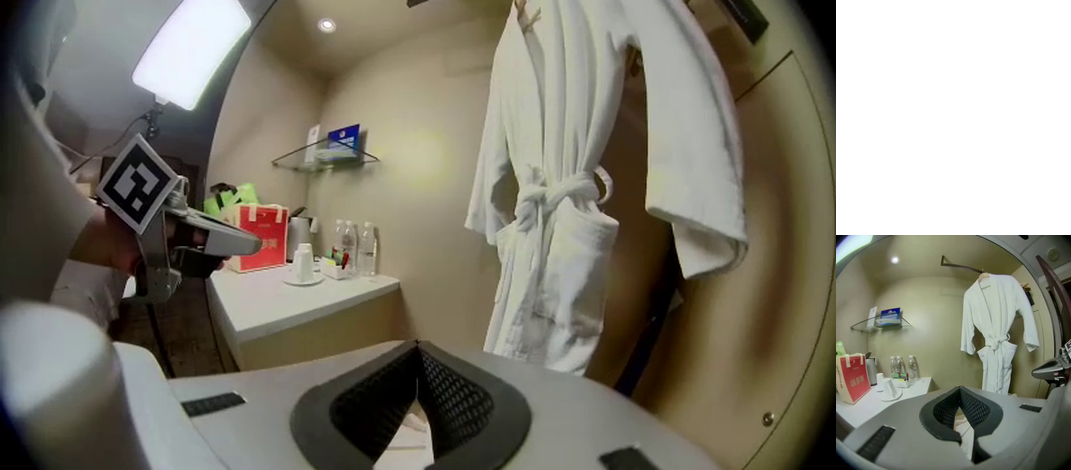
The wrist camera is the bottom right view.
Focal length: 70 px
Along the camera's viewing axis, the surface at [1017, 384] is 58.3 centimeters out.
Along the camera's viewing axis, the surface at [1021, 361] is 56.1 centimeters out.
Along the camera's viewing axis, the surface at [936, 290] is 59.7 centimeters out.
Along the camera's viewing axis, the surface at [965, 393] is 9.3 centimeters out.
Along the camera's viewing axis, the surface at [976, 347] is 68.8 centimeters out.
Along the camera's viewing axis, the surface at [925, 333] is 60.1 centimeters out.
